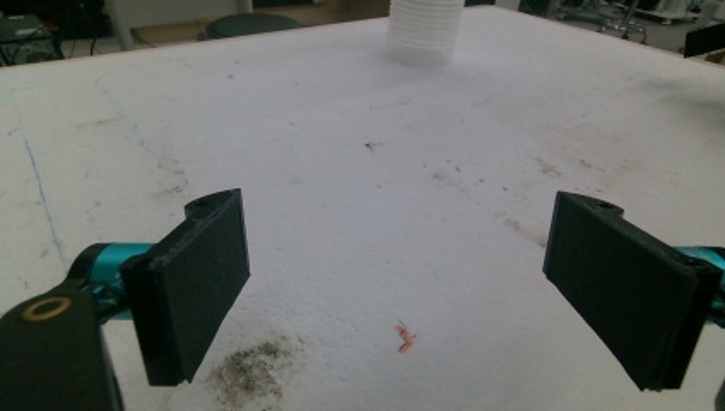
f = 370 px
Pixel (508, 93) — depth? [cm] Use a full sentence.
Relative to the camera, pixel (508, 93) sits at a depth of 34.6 centimeters.
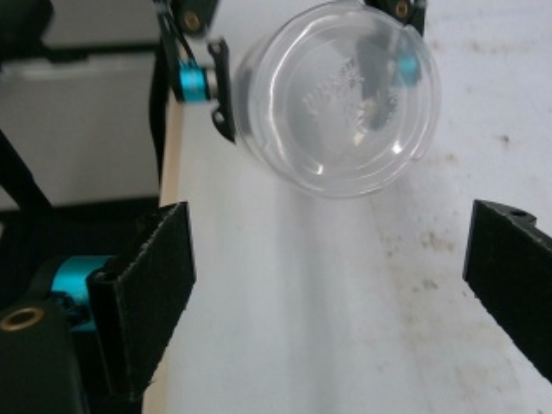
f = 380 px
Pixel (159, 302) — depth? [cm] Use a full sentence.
Relative to the camera, pixel (159, 302) sits at a depth of 8.0 centimeters.
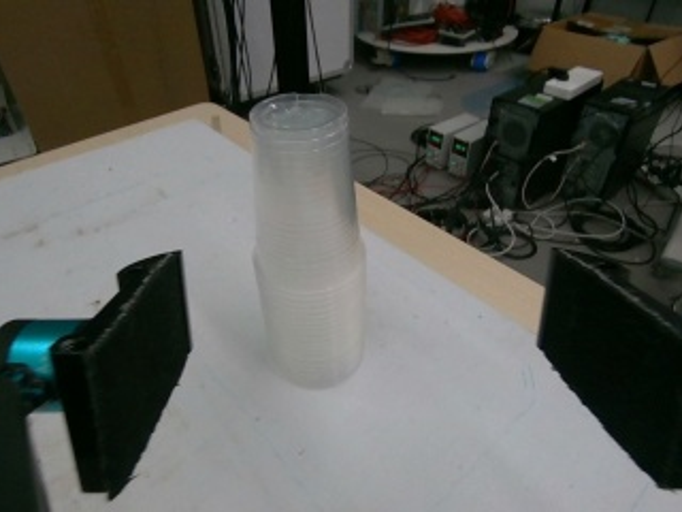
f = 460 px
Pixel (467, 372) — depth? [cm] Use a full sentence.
Relative to the camera, pixel (467, 372) sits at a depth of 32.8 centimeters.
